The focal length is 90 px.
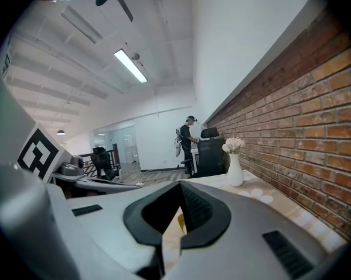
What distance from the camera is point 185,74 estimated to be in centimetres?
259.6

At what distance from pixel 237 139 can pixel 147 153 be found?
10.168 feet

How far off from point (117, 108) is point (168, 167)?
125.94 inches

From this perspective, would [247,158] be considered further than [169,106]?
No

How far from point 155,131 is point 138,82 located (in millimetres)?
1981

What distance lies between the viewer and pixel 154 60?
6.314 feet

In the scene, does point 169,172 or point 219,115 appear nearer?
point 219,115

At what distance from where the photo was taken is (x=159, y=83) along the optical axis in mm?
3005

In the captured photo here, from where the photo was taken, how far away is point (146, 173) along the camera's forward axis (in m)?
3.078

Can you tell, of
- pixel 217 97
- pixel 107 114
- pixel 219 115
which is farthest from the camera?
pixel 107 114

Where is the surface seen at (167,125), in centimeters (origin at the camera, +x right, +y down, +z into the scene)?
(-26.5, -50.6, 303.2)

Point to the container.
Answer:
[181, 222]

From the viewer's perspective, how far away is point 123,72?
7.140 ft

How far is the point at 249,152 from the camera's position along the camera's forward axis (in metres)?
0.707

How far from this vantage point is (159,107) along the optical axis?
3037 mm

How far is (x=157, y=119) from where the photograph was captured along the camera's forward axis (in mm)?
3077

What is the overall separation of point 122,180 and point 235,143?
323.1cm

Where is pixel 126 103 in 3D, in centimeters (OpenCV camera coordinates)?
(-198.7, -148.4, 321.6)
